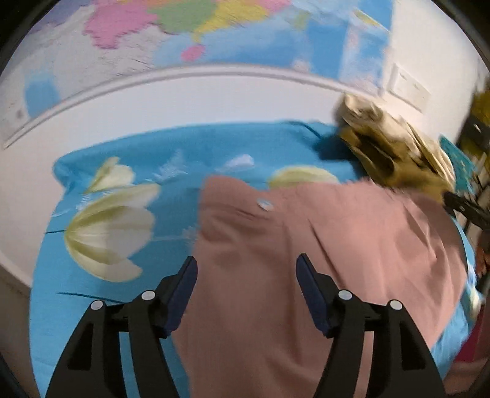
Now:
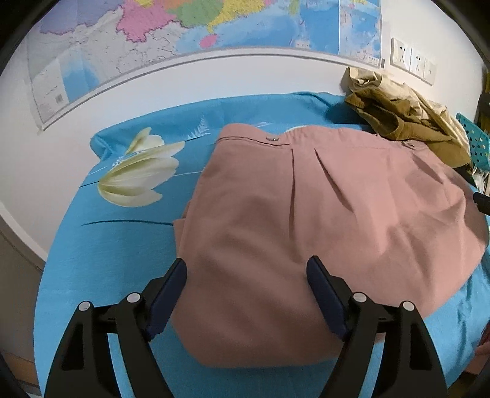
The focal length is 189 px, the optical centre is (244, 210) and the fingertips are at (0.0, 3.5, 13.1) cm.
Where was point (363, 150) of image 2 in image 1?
[357, 211]
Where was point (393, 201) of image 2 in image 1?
[382, 271]
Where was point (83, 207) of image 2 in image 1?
[53, 266]
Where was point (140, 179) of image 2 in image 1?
[113, 238]
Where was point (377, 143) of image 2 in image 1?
[372, 200]
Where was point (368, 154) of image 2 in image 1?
[362, 216]
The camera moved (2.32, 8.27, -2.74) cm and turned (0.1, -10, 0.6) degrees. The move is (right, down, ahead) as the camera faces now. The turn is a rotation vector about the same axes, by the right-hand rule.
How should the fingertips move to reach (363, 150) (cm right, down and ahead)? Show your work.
In image 1: (357, 211)
Lens distortion: too large to triangulate
Estimated depth ≈ 20.0 cm
Right of the camera ≈ 15.3 cm
Down from the camera ≈ -7.8 cm
Offset = (right, down, depth) − fingertips = (15.3, -7.8, 20.0) − (0.0, 3.5, 13.1) = (15.3, -11.3, 6.9) cm
Would closing now pinch that exact spot? no
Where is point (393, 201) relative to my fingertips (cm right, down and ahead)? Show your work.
In image 1: (382, 271)
Lens distortion: too large to triangulate
Estimated depth ≈ 15.6 cm
Right of the camera ≈ 16.0 cm
Down from the camera ≈ -0.9 cm
Offset = (right, down, depth) − fingertips = (16.0, -0.9, 15.6) − (0.0, 3.5, 13.1) = (16.0, -4.4, 2.5) cm
Would closing now pinch that exact spot? no
